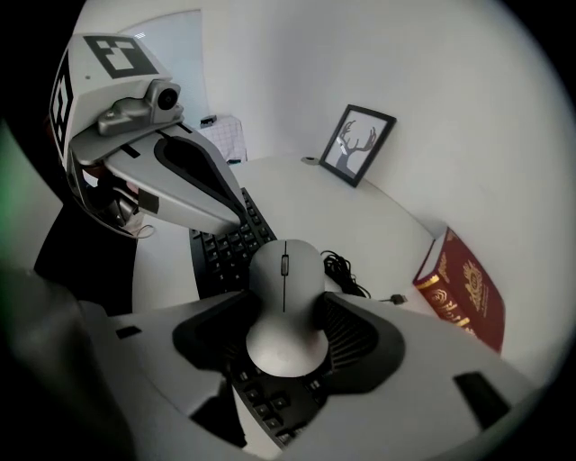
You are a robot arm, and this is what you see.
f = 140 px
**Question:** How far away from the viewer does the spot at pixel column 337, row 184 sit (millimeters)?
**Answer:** 339 millimetres

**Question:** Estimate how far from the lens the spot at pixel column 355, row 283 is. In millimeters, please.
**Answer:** 161 millimetres

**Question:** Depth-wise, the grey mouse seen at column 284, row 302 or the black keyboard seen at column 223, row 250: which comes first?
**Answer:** the grey mouse

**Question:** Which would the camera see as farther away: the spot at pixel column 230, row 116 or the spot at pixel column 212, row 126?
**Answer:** the spot at pixel column 230, row 116

